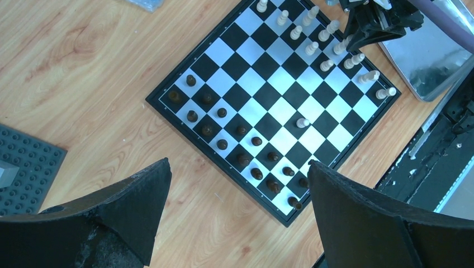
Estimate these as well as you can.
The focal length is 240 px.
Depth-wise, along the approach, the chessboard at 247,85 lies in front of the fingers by 24 centimetres.
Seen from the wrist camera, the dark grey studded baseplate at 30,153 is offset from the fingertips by 33 centimetres to the left.
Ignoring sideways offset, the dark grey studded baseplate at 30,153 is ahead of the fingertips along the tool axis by 13 centimetres.
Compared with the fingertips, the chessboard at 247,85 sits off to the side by 1 centimetre to the right.
